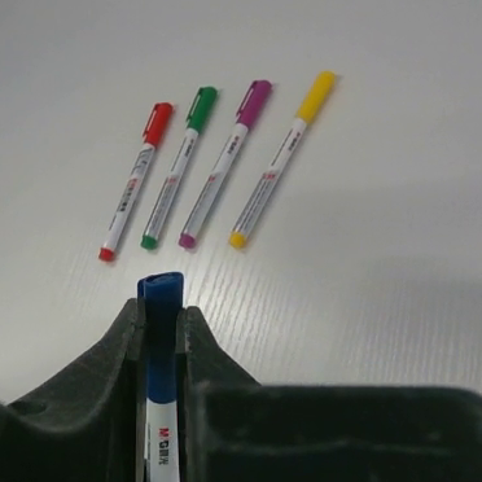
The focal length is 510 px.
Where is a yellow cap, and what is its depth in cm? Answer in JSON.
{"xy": [324, 82], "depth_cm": 35.4}
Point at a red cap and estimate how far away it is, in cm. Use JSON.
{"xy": [160, 118], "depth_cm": 40.8}
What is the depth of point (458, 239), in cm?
27.8
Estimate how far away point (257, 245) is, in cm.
33.1
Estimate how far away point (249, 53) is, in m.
0.409
